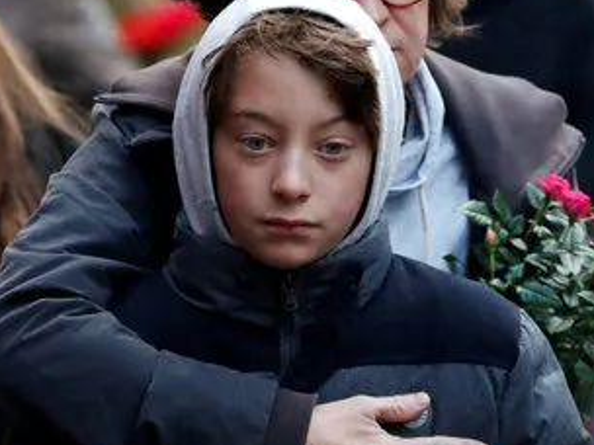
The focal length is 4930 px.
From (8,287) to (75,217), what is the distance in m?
0.14

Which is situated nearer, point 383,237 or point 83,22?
point 383,237

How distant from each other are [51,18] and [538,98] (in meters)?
3.41

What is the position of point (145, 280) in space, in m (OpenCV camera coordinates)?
(-0.20, 0.08, 6.43)

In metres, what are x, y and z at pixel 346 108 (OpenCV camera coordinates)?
(0.06, -0.15, 6.33)

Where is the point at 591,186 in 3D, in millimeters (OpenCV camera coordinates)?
(765, -94, 12829)

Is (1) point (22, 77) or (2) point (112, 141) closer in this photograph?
(2) point (112, 141)

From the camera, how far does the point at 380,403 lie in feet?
20.3

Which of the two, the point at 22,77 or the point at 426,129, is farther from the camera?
the point at 22,77

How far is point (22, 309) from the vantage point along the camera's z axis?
20.8ft

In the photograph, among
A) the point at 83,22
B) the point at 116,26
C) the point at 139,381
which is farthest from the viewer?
the point at 116,26

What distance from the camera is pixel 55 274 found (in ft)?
20.9

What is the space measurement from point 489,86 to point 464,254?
0.34m

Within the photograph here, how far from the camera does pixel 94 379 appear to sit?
618cm

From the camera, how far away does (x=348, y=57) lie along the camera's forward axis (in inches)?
248

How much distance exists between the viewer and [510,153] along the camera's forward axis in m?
6.94

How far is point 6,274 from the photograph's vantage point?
6493 millimetres

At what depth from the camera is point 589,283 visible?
688cm

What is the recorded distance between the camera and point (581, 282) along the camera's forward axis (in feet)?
22.4

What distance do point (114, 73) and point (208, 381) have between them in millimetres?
4107

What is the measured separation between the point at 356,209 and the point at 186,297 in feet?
0.83

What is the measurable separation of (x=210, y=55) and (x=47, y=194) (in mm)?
417

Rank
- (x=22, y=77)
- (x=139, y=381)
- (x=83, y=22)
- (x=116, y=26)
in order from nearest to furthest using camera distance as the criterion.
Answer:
(x=139, y=381), (x=22, y=77), (x=83, y=22), (x=116, y=26)
